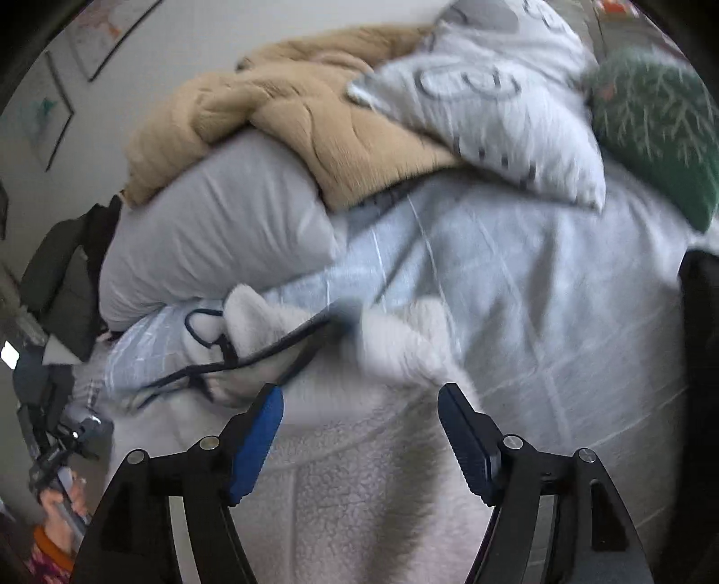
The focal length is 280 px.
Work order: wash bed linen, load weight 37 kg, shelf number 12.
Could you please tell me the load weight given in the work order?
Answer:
The load weight given is 37 kg.
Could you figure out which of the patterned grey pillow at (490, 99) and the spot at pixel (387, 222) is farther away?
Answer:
The spot at pixel (387, 222)
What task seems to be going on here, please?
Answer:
Handling or folding a fleecy garment
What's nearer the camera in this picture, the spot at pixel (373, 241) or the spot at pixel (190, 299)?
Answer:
The spot at pixel (373, 241)
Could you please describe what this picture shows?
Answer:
A black two-jawed gripper is held over a pale fleecy garment with dark cords on a bed with a light grey-blue cover, with pillows and a tan quilted item behind it and another hand-held device at the left edge.
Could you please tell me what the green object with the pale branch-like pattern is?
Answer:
It is a green cushion or pillow.
